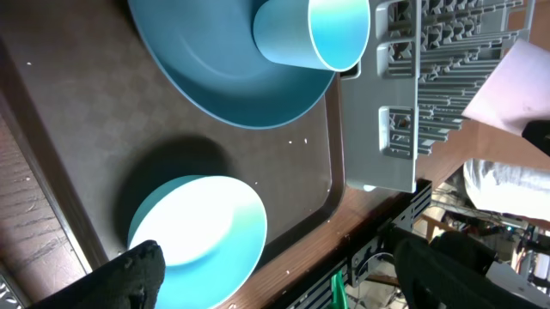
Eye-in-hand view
Q: How should I move — left/right, up/down — so the gripper aims at the small light-blue cup seen at [310, 31]? Answer in a sentence.
A: To face the small light-blue cup seen at [310, 31] head-on, the hand should translate 2cm to the right and 6cm up.
Q: to reach the large dark-blue plate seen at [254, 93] do the jaws go right? Yes or no?
A: no
Q: lateral/vertical alignment correction for the light-blue bowl seen at [203, 280]
Answer in a sentence.
A: To center the light-blue bowl seen at [203, 280] on the tool axis, the gripper moves 7cm to the left and 15cm down.
